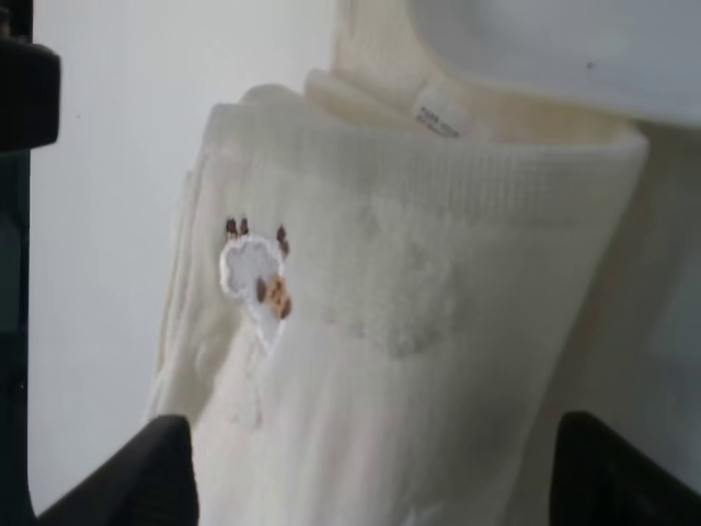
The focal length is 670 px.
Checking the surface at 279,54 against the surface at 69,80, the one with less depth is the surface at 279,54.
Checking the surface at 41,216 against the surface at 105,49, the one with less depth is the surface at 105,49.
Checking the surface at 96,402 against the surface at 154,269, the one with less depth is the surface at 154,269.
The image puts the surface at 112,275 at a depth of 34 cm.
